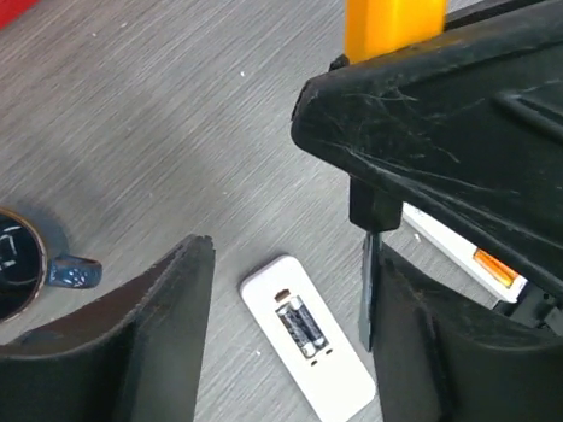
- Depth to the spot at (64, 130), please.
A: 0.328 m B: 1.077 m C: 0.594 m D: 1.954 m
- A
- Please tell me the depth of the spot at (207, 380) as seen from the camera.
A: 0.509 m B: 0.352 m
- B
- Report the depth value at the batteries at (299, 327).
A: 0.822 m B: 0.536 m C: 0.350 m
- C
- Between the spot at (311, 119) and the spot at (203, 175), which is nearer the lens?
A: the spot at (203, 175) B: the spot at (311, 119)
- B
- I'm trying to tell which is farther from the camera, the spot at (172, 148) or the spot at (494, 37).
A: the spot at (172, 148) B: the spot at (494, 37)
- A
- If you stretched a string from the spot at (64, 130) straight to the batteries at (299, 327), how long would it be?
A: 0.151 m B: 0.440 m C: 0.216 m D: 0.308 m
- C
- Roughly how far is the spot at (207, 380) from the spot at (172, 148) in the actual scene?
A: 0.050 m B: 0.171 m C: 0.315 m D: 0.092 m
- B
